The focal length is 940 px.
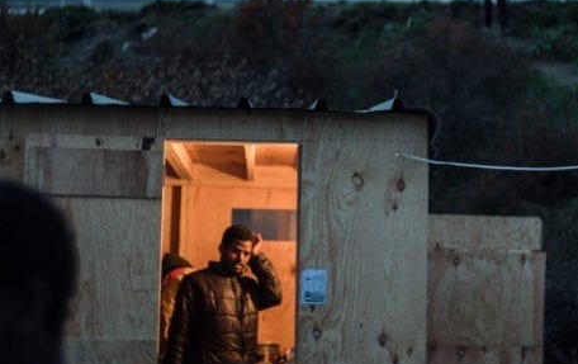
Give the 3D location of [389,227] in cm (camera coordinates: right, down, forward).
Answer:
(63, 28, 580)

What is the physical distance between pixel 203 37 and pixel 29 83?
11.1 ft

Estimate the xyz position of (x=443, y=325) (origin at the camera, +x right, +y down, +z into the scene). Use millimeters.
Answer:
(1117, 1035, 6777)

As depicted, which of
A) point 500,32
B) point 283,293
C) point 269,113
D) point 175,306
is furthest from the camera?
point 500,32

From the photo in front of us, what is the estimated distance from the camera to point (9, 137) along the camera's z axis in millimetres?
5911

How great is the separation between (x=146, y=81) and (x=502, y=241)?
8446 mm

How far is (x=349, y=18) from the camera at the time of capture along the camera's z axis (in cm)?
1755

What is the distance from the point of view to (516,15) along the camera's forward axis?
17.3 metres

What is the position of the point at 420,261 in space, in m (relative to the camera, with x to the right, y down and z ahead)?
(0.81, 0.49, 5.78)

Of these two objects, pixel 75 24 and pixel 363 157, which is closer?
pixel 363 157

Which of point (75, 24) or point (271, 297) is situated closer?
point (271, 297)

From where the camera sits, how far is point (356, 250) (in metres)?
5.81

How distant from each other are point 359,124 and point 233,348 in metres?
2.17

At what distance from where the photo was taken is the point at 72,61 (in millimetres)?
16827

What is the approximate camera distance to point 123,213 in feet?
19.1

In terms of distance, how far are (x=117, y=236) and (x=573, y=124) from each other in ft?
32.7

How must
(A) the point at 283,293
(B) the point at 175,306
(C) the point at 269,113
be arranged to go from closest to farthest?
(C) the point at 269,113 → (B) the point at 175,306 → (A) the point at 283,293

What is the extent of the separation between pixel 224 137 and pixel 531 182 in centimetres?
797

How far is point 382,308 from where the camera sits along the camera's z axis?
5.80 meters

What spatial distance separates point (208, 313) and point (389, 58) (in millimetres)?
9706

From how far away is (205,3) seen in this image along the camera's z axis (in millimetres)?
18115

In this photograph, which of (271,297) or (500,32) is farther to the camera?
(500,32)

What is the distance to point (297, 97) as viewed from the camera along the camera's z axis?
14.8m
